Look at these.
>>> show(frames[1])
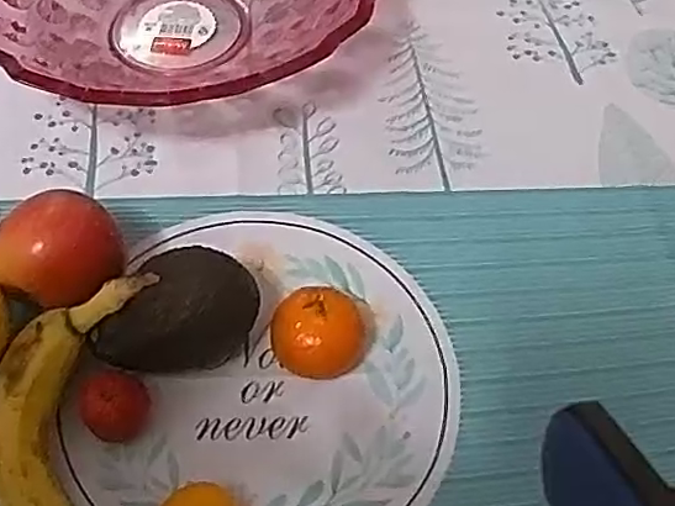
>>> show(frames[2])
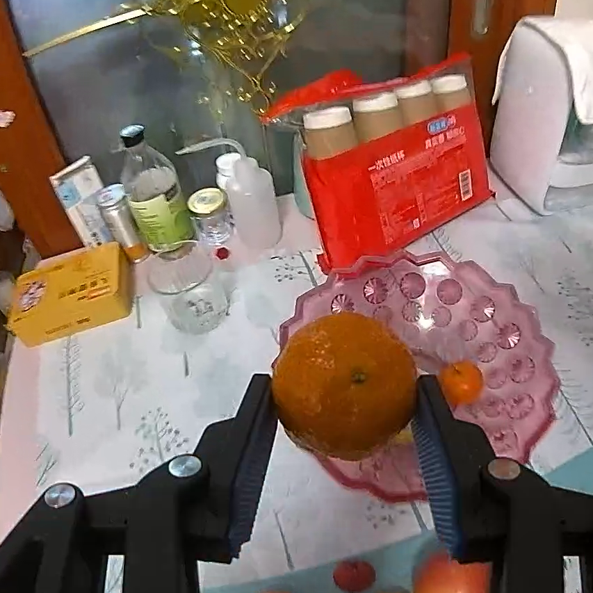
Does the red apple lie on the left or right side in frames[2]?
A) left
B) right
B) right
